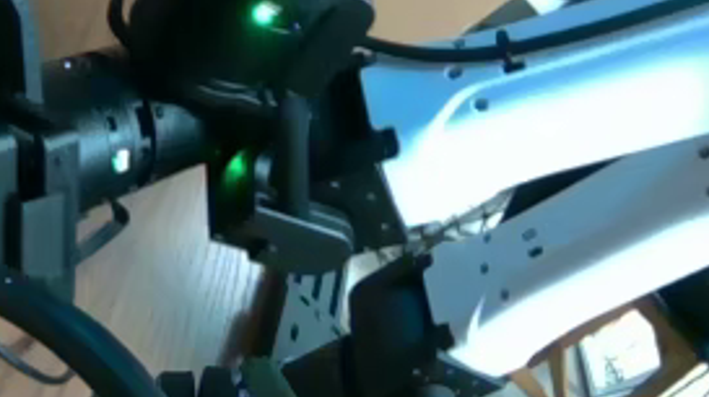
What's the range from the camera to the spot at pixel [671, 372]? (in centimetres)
Roughly 220.7 cm.
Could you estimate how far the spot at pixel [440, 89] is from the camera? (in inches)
I'd estimate 13.1 in.
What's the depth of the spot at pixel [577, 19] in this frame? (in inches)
Maybe 13.5 in.
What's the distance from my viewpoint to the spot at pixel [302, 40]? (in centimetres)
It's roughly 28.1 cm from the lens.
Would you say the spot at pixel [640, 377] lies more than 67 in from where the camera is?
yes
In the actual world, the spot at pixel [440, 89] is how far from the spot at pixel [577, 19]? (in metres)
roughly 0.061 m
